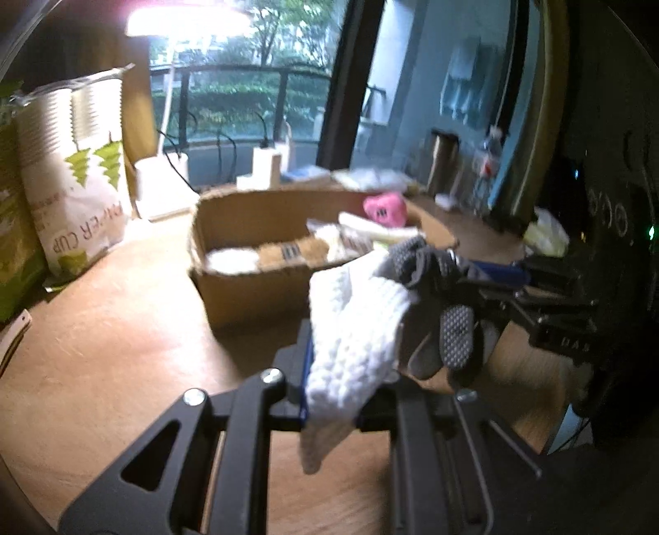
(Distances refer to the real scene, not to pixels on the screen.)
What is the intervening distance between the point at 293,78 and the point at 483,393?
66.9 cm

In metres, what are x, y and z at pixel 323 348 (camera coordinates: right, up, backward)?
(-0.001, -0.029, -0.085)

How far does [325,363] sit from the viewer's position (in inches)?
3.09

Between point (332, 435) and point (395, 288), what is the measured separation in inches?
2.62

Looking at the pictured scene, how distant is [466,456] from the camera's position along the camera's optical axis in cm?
4.6

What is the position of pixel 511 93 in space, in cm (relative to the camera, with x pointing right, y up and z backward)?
(83.8, 78.3, -70.6)

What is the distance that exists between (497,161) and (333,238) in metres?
0.479

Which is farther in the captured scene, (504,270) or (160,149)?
(160,149)

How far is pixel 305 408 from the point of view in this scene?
0.069m

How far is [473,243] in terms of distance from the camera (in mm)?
416

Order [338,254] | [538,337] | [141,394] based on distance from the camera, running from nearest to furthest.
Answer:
[538,337]
[141,394]
[338,254]

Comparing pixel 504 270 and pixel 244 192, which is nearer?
pixel 504 270

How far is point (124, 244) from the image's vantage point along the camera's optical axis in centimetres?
24.6

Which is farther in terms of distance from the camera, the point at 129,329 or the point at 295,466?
the point at 129,329

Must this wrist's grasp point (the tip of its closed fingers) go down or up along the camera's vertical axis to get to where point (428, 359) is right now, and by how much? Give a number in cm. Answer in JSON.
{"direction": "down", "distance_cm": 2.9}

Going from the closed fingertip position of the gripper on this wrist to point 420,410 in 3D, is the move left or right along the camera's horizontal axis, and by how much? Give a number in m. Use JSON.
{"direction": "right", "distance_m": 0.028}

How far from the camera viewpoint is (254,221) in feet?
0.897

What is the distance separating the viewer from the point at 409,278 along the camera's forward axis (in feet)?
0.532

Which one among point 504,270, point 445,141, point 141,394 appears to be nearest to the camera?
point 141,394

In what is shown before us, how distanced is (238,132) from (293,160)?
0.550 feet

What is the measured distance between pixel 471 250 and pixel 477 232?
10.0 centimetres

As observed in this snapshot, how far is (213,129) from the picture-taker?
0.451 m

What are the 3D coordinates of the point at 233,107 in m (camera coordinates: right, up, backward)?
(-0.207, 0.349, -0.452)

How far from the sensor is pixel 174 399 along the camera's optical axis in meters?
0.134

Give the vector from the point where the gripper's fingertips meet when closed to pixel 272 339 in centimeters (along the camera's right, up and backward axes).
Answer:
(-4.4, -2.6, -6.6)

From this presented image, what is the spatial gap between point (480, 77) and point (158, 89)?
192.8 centimetres

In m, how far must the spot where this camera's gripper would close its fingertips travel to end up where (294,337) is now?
0.080
